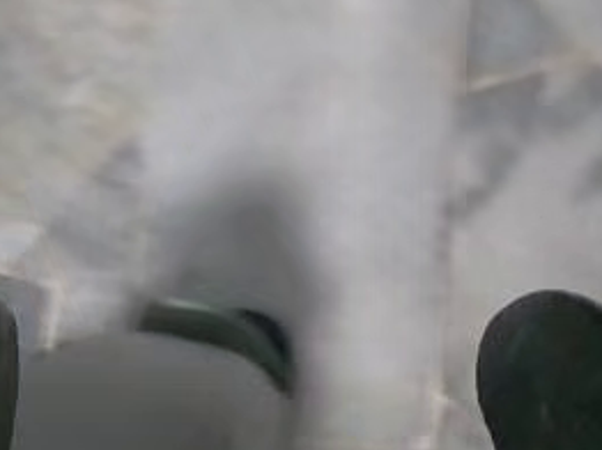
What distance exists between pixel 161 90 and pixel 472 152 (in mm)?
213

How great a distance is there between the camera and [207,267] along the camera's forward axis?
633 mm

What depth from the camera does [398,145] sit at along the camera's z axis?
648mm

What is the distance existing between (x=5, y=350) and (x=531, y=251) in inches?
22.95

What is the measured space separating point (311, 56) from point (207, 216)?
0.13 metres

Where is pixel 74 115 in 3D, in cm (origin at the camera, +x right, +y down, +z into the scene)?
(-15.7, -7.5, 63.6)

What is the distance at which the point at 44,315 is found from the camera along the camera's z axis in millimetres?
625

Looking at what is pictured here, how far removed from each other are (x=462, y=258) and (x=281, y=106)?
0.16m

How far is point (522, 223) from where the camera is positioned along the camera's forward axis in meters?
0.65

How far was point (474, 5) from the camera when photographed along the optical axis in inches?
25.97

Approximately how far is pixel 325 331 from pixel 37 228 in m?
0.21

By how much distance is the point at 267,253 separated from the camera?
636 mm

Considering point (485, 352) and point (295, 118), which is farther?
point (295, 118)

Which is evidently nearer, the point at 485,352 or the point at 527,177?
the point at 485,352

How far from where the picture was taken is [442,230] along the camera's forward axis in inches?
25.40

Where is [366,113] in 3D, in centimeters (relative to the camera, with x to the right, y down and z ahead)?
(4.2, -7.5, 64.9)

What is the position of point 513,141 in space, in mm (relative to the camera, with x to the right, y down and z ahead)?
(139, -55, 654)

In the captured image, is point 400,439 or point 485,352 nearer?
point 485,352

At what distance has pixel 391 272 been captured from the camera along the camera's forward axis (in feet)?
2.10

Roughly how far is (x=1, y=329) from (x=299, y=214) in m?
0.55

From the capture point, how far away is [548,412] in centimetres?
8.8
